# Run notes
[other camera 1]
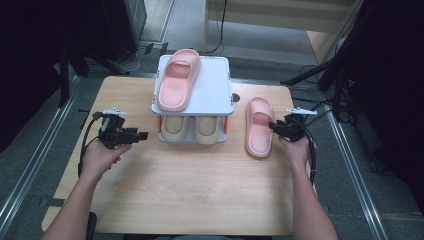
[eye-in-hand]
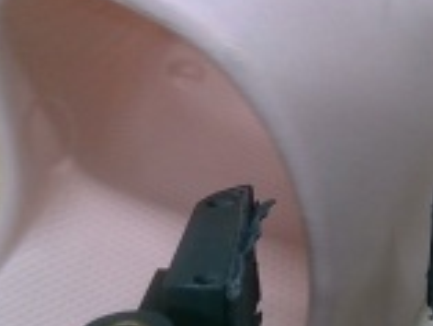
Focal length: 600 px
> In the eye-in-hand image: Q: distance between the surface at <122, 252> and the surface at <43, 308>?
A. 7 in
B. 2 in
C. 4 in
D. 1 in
D.
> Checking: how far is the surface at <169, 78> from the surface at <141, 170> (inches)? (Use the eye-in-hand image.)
1 in
